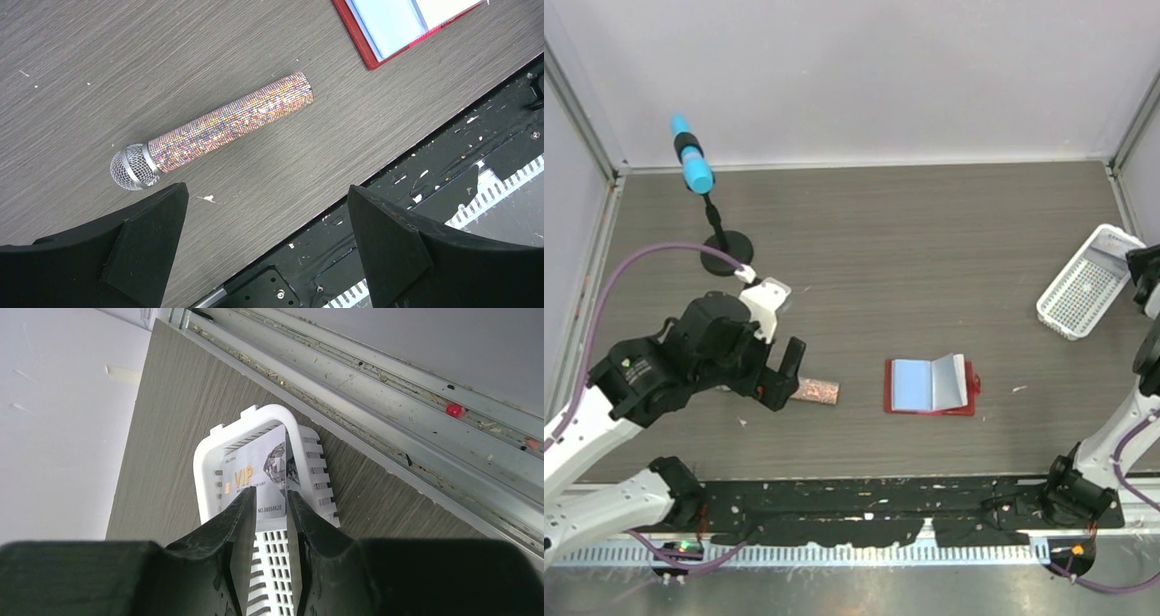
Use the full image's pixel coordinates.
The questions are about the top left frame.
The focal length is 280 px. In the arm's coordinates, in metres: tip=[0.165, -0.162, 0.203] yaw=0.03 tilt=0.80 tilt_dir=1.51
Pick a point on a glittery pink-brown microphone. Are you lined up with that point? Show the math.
Glittery pink-brown microphone: pixel (224, 125)
Going straight down, the gripper lands at: (254, 157)
Gap right in the image ≈ -0.033 m
Gap up in the image ≈ 0.038 m
Image right, in the arm's axes = (cos(yaw), sin(yaw)) = (cos(0.03), sin(0.03)) = (1.000, 0.030)
Image up, in the arm's axes = (-sin(yaw), cos(yaw)) = (-0.030, 1.000)
Move = gap right × image right + gap up × image up = -0.033 × (1.000, 0.030) + 0.038 × (-0.030, 1.000) = (-0.034, 0.037) m
New position = tip + move = (0.165, -0.162) + (-0.034, 0.037) = (0.131, -0.125) m
Length of the move = √((-0.034)² + 0.037²) = 0.050 m
Lined up (within 0.02 m)? 0.050 ≥ 0.02, so no
